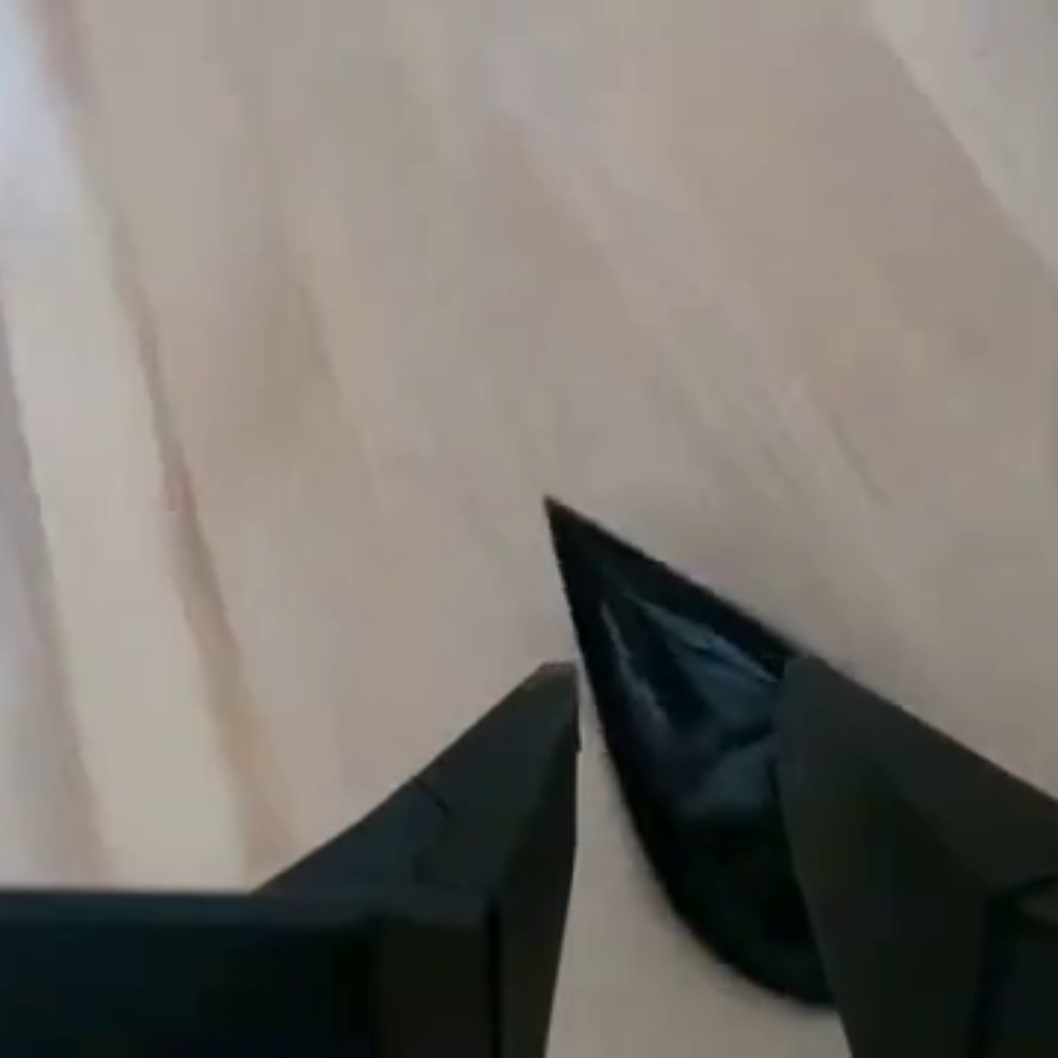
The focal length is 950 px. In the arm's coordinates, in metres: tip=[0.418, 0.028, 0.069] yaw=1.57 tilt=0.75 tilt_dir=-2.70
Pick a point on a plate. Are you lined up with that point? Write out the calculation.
Plate: at (697, 750)
Where the gripper would land, going straight down: (762, 740)
Gap right in the image ≈ -0.011 m
Gap up in the image ≈ -0.001 m
Image right, in the arm's axes = (cos(yaw), sin(yaw)) = (cos(1.57), sin(1.57)) = (0.001, 1.000)
Image up, in the arm's axes = (-sin(yaw), cos(yaw)) = (-1.000, 0.001)
Move = gap right * image right + gap up * image up = -0.011 * (0.001, 1.000) + (-0.001) * (-1.000, 0.001) = (0.001, -0.011) m
Target = tip + move = (0.418, 0.028) + (0.001, -0.011) = (0.419, 0.017) m
Length of the move = sqrt(0.001^2 + (-0.011)^2) = 0.011 m
Lined up (within 0.02 m)? 0.011 < 0.02, so yes
